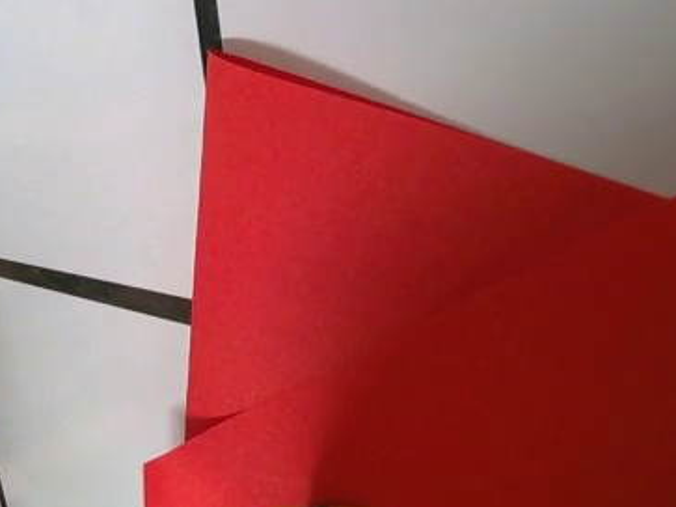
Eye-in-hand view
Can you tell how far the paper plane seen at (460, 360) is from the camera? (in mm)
74 mm

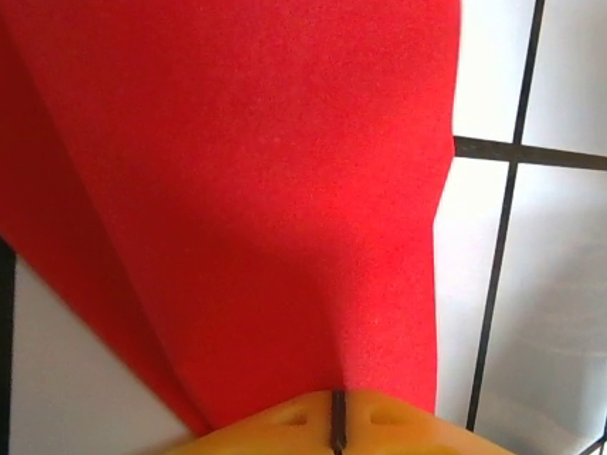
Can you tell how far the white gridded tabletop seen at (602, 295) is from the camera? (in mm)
173 mm

